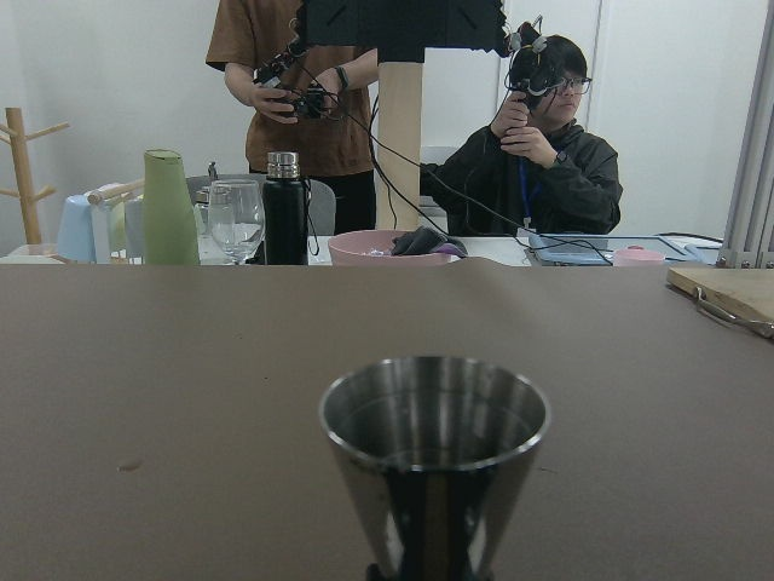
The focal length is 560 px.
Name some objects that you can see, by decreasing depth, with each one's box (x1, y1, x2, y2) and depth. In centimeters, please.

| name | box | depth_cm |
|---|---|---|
| gray chair | [186, 173, 336, 236] | 142.2 |
| blue tray | [528, 232, 701, 265] | 115.2 |
| wooden mug rack | [0, 108, 69, 245] | 100.0 |
| pink bowl | [328, 230, 452, 266] | 92.9 |
| pink bowl | [613, 247, 665, 266] | 91.0 |
| black thermos bottle | [262, 151, 308, 265] | 88.3 |
| light blue cup | [57, 194, 96, 263] | 81.6 |
| dark gray cloth | [392, 226, 467, 258] | 81.1 |
| clear wine glass | [208, 179, 265, 265] | 75.9 |
| wooden cutting board | [668, 268, 774, 322] | 55.8 |

